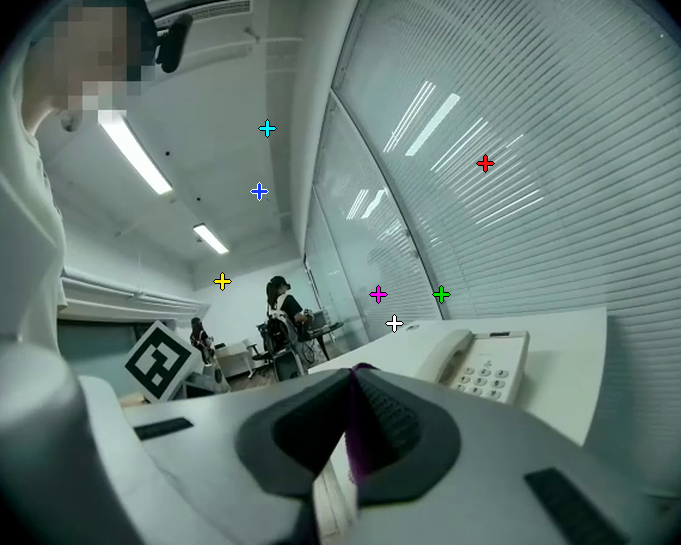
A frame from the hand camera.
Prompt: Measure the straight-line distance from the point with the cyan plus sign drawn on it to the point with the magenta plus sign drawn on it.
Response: 269 cm.

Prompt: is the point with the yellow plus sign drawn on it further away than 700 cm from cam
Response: Nope.

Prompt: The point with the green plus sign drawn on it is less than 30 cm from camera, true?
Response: Nope.

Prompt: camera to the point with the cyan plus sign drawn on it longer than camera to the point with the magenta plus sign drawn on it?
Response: Yep.

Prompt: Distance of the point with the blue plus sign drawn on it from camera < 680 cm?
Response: Yep.

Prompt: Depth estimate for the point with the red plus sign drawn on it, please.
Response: 40 cm.

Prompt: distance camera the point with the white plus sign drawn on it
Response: 119 cm.

